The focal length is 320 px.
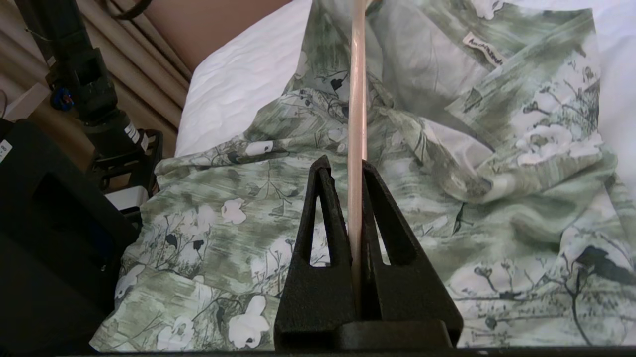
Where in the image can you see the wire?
[357, 89]

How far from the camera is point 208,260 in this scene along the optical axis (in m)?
0.387

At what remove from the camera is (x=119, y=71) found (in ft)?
4.598

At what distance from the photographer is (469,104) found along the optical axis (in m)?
0.288

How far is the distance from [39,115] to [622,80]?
1.755 meters

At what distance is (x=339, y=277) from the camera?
0.081m

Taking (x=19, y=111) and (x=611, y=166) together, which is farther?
(x=19, y=111)

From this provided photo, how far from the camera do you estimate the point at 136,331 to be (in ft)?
1.132

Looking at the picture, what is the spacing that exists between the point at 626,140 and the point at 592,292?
137 millimetres

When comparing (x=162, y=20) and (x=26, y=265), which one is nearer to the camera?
(x=26, y=265)

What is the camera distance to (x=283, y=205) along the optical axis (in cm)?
39.0

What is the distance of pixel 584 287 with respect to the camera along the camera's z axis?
7.37 inches

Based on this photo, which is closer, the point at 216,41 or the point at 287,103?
the point at 287,103

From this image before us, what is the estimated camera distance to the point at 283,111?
46.5 cm

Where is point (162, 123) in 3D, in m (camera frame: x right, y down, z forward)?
(-0.806, -0.294, 1.641)

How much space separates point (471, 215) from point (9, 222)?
41.4cm

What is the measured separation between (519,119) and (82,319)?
0.508 meters

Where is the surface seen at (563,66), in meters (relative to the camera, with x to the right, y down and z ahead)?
(0.196, -0.092, 0.250)
